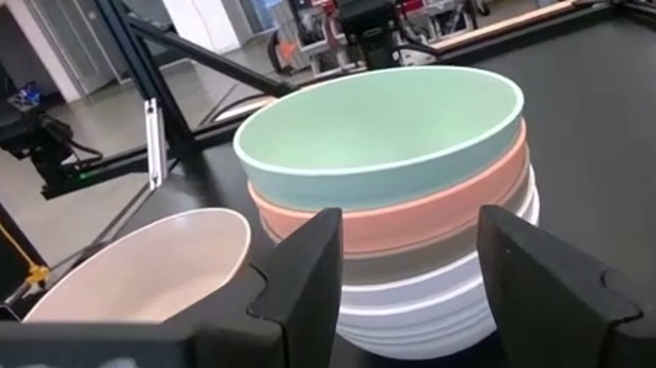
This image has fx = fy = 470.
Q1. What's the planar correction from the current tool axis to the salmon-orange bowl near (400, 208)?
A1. right 0.5 centimetres, down 4.1 centimetres

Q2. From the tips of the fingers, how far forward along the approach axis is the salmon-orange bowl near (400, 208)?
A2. 8.3 centimetres

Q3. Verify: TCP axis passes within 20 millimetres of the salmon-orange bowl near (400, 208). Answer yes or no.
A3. no

